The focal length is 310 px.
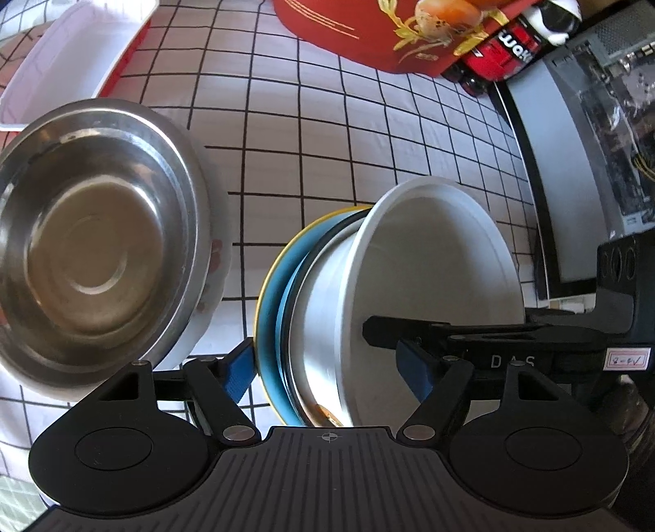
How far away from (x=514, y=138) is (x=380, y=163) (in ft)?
1.035

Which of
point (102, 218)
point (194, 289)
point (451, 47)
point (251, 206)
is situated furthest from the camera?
point (451, 47)

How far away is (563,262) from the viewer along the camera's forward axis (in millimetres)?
322

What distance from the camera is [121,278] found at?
17.5 cm

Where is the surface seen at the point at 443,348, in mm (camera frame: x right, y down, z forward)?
(56, 38, 138)

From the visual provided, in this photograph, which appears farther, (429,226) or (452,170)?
(452,170)

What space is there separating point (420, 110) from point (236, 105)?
21.6 cm

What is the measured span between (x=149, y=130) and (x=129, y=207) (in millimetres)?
62

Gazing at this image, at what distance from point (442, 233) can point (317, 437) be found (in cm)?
12.4

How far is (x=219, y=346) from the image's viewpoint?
0.203 metres

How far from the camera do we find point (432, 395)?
0.246 feet

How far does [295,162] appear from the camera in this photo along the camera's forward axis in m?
0.246

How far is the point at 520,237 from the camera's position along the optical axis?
0.365 m

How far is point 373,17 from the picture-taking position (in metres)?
0.225

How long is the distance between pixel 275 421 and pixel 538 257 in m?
0.397

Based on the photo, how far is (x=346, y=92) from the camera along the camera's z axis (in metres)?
0.279

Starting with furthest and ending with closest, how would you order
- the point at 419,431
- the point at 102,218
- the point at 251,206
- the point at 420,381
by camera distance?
the point at 251,206 > the point at 102,218 > the point at 420,381 > the point at 419,431

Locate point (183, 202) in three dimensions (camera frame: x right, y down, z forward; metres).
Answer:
(-0.082, -0.039, 0.157)

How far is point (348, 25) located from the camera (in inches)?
9.40

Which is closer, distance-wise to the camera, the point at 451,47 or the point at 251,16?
the point at 251,16

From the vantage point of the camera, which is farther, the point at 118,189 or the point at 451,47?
the point at 451,47

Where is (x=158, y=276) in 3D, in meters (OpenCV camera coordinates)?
(-0.114, 0.004, 0.184)

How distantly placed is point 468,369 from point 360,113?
10.73 inches
